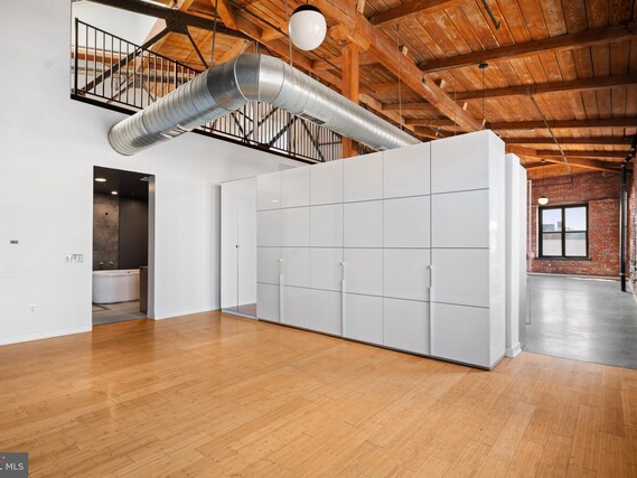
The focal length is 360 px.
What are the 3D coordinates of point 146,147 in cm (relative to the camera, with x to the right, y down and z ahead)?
(-259, -137, 525)

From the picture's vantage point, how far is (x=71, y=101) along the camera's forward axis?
519 centimetres

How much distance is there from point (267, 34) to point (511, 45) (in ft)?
12.6

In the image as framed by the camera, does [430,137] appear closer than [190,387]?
No

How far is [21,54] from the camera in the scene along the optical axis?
15.5 ft

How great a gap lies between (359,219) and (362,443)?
297 cm

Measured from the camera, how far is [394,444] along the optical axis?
2.42 meters

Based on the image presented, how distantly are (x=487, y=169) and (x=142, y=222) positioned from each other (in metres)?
8.55

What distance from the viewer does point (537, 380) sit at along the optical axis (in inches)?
140

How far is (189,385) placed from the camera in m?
3.37

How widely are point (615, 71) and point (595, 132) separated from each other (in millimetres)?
3837

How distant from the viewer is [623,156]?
1044cm

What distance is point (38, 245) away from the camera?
491 centimetres

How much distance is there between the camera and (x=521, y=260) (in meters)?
4.61

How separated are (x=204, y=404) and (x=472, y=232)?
3.16 m

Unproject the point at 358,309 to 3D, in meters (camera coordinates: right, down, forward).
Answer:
(0.54, 0.96, 4.85)

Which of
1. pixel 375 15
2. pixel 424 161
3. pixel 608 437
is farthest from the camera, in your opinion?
pixel 375 15

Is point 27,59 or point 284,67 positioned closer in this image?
point 284,67

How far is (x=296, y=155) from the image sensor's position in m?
8.98

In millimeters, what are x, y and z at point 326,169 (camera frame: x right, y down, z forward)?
(111, -1032, 5286)

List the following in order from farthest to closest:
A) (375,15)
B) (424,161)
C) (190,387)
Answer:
1. (375,15)
2. (424,161)
3. (190,387)

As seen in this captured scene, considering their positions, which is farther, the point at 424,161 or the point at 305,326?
the point at 305,326

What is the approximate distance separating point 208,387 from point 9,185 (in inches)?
156
